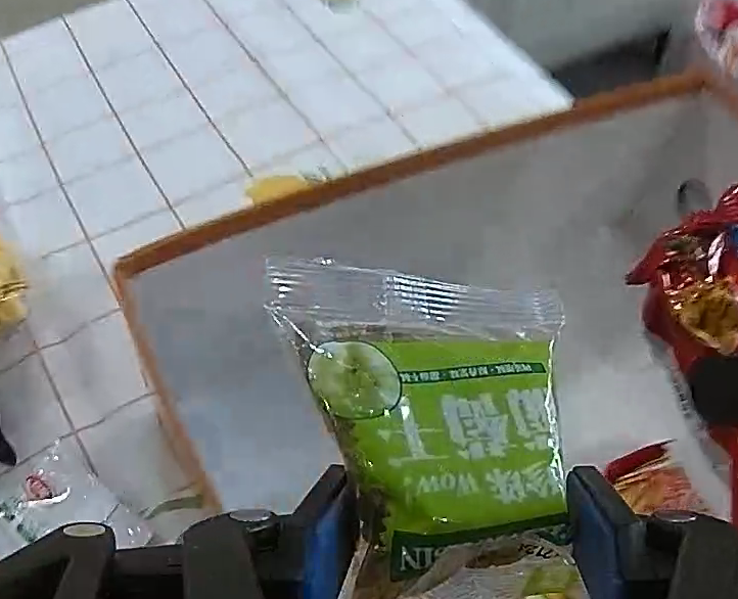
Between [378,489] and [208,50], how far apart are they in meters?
0.424

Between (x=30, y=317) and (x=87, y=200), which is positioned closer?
(x=30, y=317)

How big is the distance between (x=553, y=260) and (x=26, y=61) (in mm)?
374

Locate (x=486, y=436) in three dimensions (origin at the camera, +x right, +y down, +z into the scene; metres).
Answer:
(0.021, 0.025, 0.137)

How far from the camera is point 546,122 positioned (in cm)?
30.9

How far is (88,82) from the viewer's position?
0.463 m

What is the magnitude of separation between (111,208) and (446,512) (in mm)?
328

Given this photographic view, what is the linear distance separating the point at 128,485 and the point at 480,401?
233 mm

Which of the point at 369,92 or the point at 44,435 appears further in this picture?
the point at 369,92

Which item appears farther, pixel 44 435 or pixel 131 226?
pixel 131 226

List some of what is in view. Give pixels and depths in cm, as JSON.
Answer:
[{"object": "green packet", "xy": [443, 429], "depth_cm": 13.6}]

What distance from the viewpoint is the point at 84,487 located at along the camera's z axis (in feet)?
1.047

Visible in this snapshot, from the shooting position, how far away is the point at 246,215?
263 millimetres

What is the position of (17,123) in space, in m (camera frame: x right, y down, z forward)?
(-0.225, -0.110, 0.438)

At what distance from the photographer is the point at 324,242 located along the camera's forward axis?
0.979 feet

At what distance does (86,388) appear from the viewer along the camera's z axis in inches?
13.63

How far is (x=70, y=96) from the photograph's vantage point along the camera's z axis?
455 millimetres

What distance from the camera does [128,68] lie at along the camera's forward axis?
474mm
